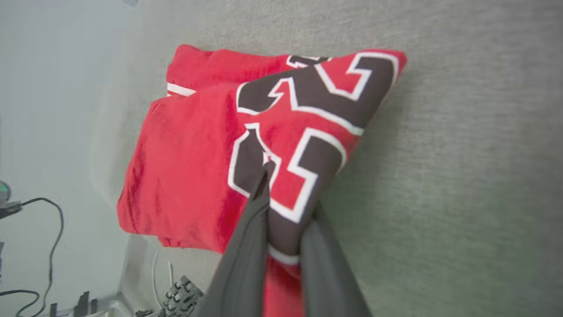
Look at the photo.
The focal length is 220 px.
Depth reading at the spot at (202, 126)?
15.1 centimeters from the camera.
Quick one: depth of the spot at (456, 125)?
Roughly 9.4 centimeters from the viewpoint.
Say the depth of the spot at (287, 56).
14.6 centimeters.
